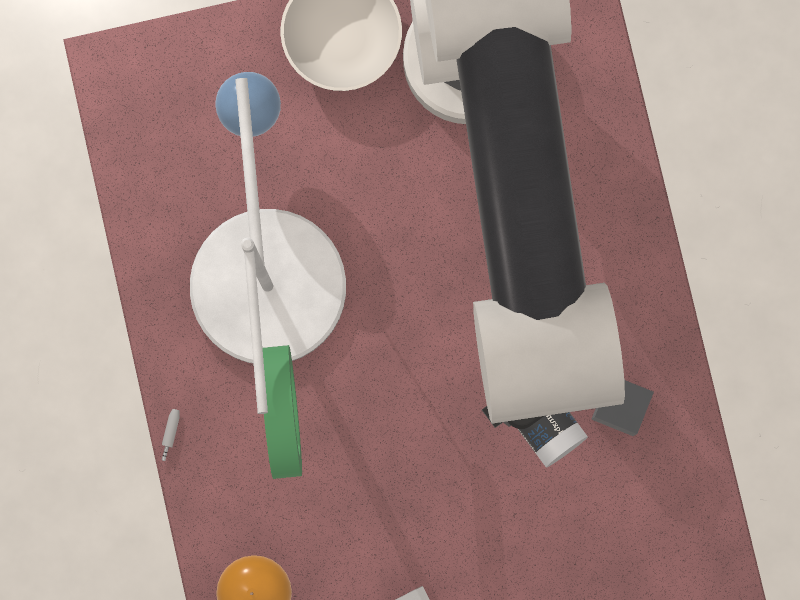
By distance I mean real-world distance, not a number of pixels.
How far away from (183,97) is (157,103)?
0.025 meters

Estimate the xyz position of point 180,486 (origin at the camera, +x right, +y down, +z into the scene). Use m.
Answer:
(-0.205, 0.175, 2.303)

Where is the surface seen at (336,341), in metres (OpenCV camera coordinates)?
(-0.060, 0.039, 2.317)

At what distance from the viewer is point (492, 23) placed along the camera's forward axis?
1826 millimetres

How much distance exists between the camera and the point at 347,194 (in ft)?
7.650

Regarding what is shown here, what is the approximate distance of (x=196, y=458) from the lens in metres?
2.306

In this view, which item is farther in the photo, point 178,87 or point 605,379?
point 178,87

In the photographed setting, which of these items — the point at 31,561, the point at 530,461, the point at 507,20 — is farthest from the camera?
the point at 31,561

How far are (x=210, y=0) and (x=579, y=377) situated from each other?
132.3 cm

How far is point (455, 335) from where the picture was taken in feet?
7.605

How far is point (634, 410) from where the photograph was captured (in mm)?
2269

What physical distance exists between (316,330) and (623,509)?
1.091 ft

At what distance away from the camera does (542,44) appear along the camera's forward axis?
1.846m

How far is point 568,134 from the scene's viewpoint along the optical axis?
2.338 meters

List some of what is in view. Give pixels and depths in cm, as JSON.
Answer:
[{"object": "cube", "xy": [627, 412], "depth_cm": 226.8}, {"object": "plug", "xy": [170, 431], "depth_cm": 229.8}]

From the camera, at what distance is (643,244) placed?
7.635ft

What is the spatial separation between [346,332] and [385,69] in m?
0.250

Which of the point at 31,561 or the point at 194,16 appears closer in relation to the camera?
the point at 194,16
